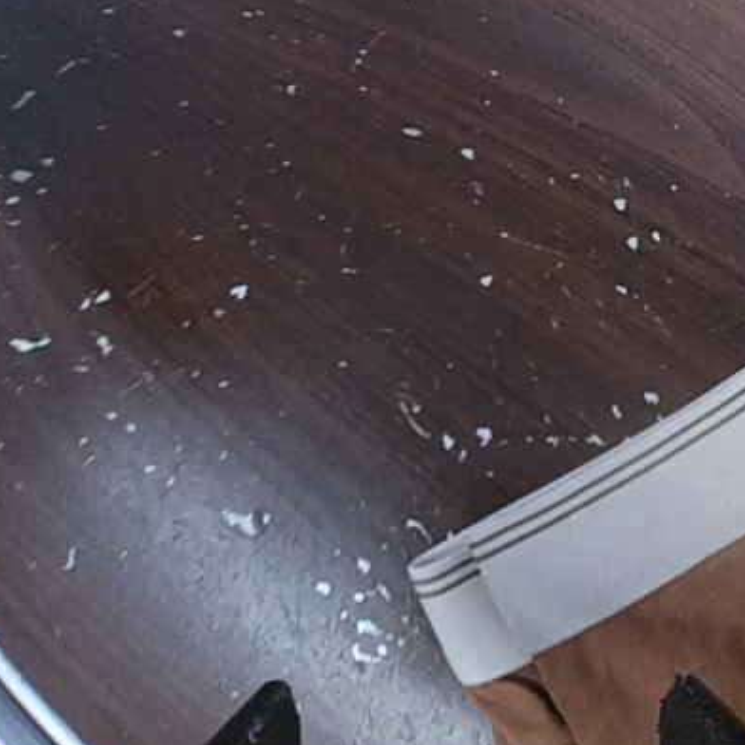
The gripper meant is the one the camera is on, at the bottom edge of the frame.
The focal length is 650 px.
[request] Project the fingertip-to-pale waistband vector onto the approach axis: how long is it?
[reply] 6.7 centimetres
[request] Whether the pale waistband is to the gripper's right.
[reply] Yes
